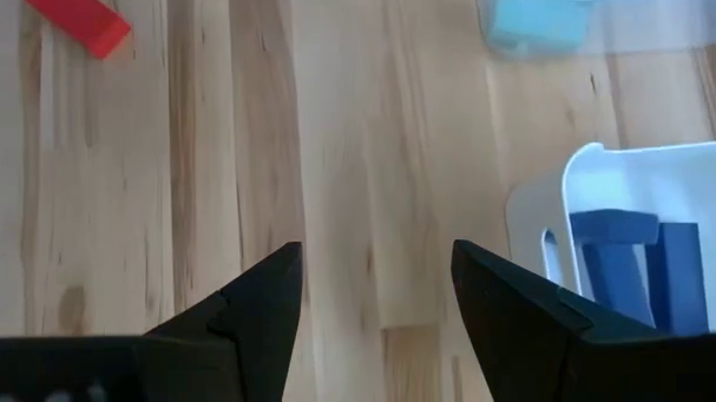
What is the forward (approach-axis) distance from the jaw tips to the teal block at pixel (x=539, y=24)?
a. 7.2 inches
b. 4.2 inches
a
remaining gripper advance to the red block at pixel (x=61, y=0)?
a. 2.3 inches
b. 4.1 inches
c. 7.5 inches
c
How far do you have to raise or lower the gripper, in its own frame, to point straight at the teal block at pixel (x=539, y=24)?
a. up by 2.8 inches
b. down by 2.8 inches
a
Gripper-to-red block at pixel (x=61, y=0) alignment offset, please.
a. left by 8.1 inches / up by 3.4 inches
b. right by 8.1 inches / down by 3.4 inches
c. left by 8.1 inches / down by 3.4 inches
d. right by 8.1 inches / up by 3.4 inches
a
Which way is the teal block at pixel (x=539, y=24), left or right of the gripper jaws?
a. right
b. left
a
